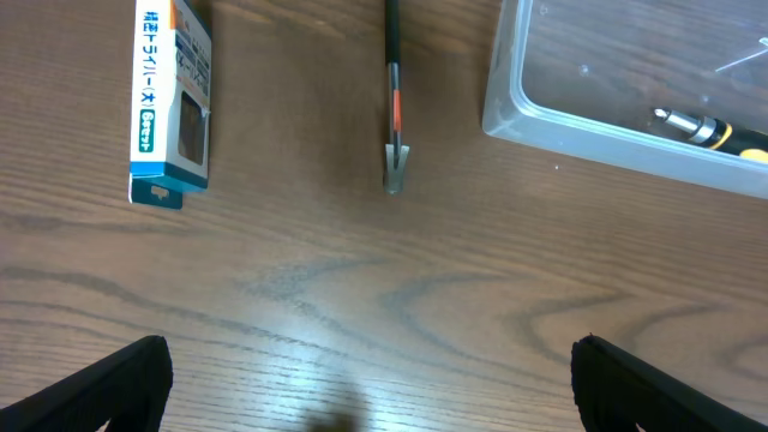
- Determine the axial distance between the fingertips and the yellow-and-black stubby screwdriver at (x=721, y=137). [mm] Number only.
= 267
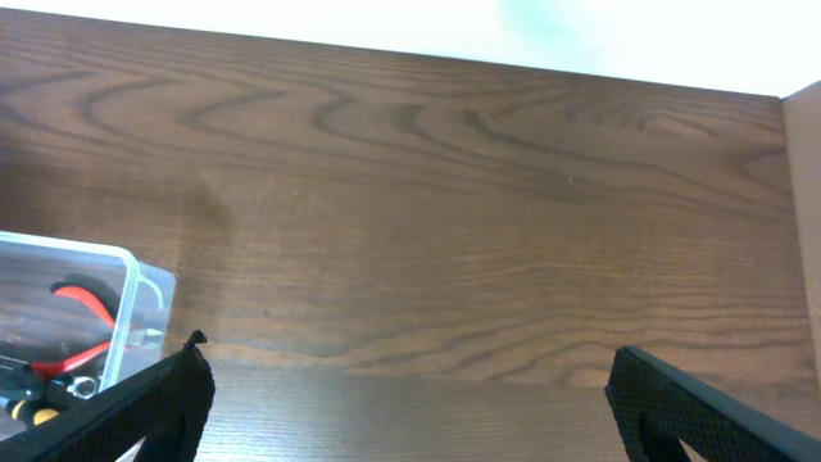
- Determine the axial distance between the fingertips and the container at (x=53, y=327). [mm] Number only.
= 241
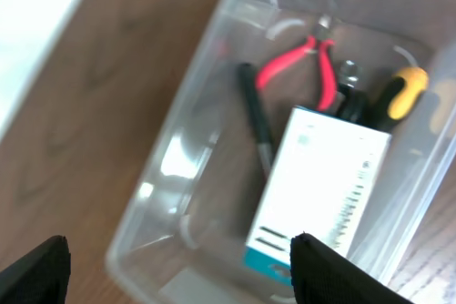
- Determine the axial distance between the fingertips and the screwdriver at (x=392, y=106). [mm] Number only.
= 172
